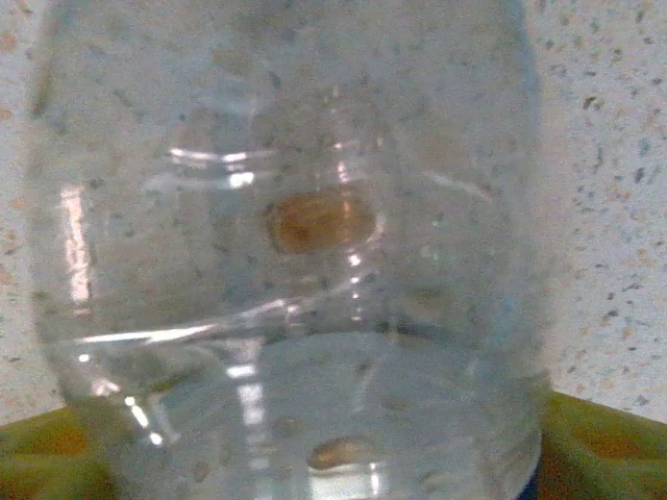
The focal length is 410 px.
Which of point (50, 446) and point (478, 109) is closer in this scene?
point (50, 446)

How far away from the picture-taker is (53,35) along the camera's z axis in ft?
0.26

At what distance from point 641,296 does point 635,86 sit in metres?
0.05

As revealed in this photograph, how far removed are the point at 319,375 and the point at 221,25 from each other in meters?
0.07

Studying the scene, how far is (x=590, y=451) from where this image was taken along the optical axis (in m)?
0.07

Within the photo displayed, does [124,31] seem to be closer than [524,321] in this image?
Yes

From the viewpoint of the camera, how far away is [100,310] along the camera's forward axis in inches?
3.40

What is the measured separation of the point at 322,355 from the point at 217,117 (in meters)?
0.05

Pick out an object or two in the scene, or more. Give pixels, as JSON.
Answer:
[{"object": "clear bottle", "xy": [292, 250]}]

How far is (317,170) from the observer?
8.7 cm

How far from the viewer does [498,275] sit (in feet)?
0.32

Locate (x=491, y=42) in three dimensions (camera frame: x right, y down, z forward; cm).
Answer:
(3.4, -4.5, 8.7)

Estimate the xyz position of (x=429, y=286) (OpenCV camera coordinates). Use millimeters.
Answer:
(22, 9, 94)

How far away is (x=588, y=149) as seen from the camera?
3.70 inches

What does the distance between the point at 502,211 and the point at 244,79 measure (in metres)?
0.06

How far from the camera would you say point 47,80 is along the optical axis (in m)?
0.08

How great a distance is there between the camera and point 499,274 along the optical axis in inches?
3.79
